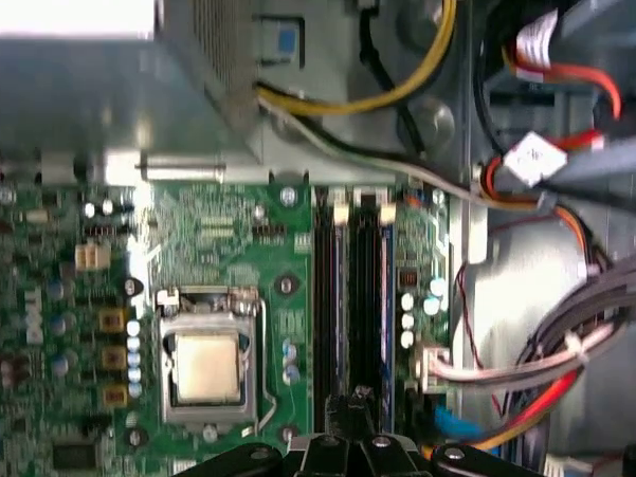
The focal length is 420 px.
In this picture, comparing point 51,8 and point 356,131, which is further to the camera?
point 356,131

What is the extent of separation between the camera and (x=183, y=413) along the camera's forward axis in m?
0.200

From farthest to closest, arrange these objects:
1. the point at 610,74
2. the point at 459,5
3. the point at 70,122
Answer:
the point at 459,5, the point at 610,74, the point at 70,122

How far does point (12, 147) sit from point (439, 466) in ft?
0.577

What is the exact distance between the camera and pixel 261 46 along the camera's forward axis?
0.208 metres

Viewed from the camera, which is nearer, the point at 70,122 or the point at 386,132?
the point at 70,122

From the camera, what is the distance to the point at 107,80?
3.16 inches

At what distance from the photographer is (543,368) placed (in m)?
0.156

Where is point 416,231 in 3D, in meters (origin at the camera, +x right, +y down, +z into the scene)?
(0.048, -0.004, 0.204)

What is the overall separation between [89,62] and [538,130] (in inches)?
8.15

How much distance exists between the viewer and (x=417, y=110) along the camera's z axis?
0.214 metres

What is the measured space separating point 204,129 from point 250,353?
0.378 ft

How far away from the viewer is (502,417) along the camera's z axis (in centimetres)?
16.8

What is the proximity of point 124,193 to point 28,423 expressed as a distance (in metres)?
0.123

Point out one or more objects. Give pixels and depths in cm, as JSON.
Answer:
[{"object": "processor socket", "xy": [207, 365], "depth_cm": 19.8}]

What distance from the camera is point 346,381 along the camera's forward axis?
0.202m

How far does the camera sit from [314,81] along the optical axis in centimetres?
21.2

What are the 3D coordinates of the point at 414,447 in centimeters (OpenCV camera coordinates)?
(2.5, 5.4, 10.6)
